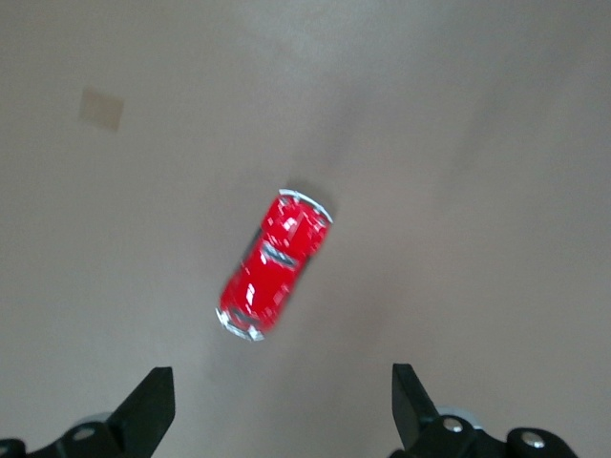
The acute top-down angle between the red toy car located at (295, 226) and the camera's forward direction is 27°.
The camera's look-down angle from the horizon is 80°.
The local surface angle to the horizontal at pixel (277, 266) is 4°.
